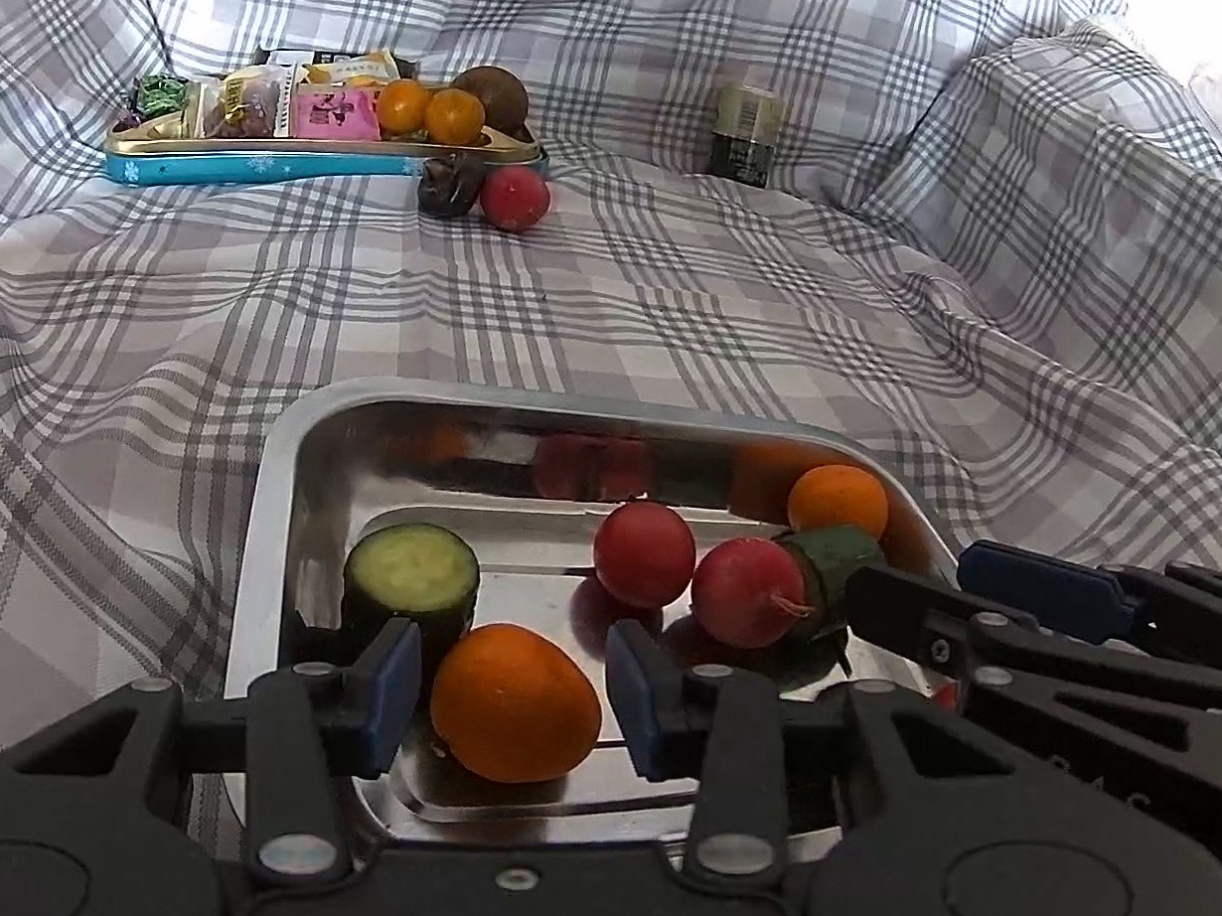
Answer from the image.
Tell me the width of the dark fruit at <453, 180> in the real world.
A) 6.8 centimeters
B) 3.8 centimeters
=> B)
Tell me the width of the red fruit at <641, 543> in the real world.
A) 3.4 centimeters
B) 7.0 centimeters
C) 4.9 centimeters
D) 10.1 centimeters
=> A)
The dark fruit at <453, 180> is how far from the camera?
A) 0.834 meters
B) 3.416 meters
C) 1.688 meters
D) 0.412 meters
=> D)
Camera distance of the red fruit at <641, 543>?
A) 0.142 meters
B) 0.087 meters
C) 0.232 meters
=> C)
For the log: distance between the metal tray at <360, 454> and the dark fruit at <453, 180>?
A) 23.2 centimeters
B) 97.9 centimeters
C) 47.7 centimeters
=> A)
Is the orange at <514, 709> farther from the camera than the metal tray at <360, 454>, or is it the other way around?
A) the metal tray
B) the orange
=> A)
